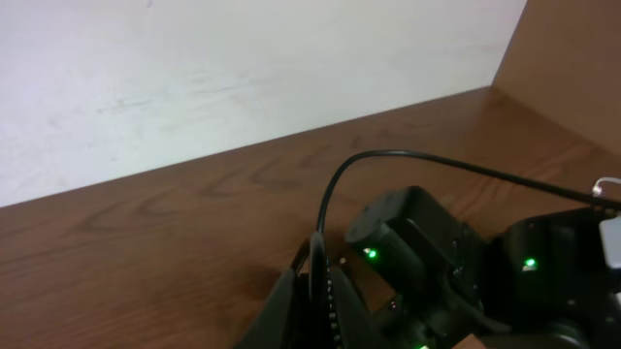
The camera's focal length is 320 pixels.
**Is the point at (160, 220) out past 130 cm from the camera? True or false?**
False

